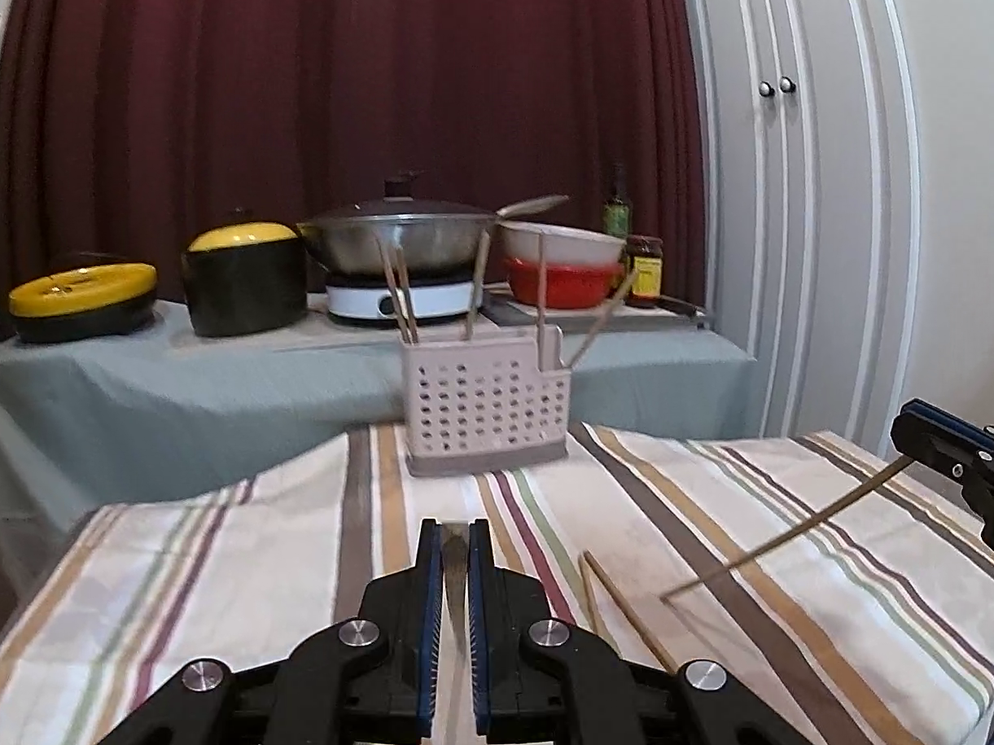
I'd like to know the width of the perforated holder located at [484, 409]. 18.4 centimetres
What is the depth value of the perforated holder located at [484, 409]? 53.0 centimetres
